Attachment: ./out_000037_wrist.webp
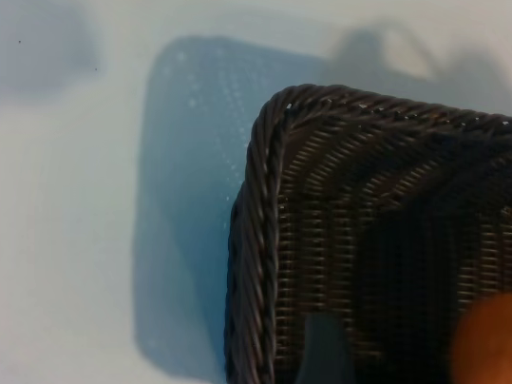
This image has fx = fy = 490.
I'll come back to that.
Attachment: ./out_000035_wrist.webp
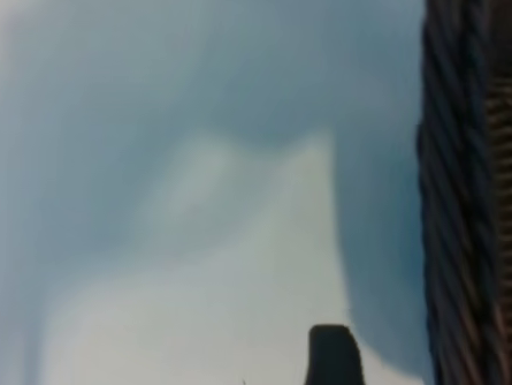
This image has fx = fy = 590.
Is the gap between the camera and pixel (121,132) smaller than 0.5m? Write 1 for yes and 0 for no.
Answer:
1
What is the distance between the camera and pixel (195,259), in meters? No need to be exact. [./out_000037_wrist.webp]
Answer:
0.29
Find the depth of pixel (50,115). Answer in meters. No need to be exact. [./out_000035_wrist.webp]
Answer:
0.22
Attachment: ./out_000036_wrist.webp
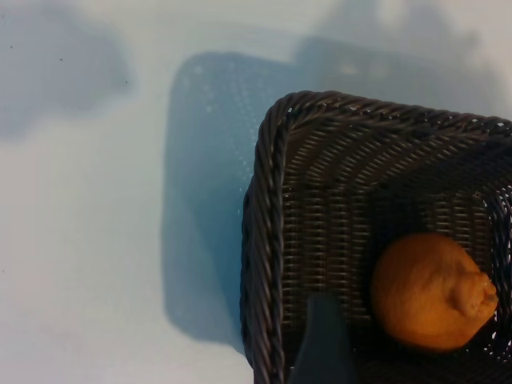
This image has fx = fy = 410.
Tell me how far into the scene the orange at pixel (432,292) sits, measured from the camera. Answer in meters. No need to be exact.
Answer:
0.28
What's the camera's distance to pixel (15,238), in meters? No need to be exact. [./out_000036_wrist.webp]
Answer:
0.24
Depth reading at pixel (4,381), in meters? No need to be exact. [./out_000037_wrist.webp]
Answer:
0.24
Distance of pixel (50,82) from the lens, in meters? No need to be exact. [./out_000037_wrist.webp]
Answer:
0.27
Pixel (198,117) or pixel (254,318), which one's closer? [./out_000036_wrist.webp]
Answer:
pixel (254,318)
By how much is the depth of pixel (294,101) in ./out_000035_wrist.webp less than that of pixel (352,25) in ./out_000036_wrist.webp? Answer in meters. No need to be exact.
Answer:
0.12
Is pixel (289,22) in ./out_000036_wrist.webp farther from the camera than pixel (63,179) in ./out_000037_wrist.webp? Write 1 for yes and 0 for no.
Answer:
1
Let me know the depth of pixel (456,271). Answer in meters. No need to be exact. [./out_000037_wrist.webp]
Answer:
0.34
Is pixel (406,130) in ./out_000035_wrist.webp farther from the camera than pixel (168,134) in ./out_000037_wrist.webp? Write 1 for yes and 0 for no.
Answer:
0
